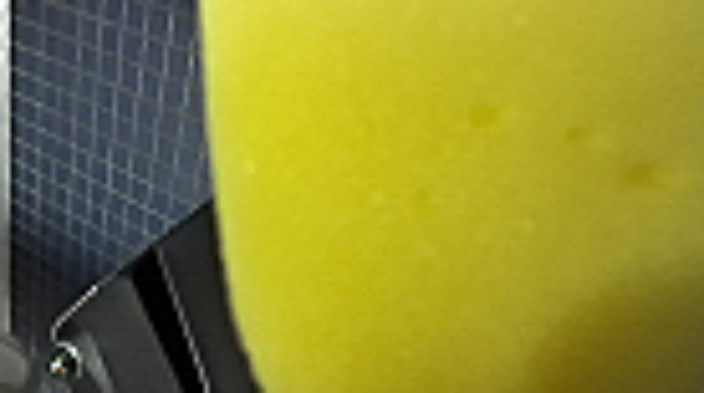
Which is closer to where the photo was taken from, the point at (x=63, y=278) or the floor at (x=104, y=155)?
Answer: the floor at (x=104, y=155)
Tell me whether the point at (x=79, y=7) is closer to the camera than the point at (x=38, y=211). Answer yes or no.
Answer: yes
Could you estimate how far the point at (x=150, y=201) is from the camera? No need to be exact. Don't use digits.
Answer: eighty-three centimetres
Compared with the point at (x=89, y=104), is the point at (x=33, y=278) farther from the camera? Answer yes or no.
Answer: yes
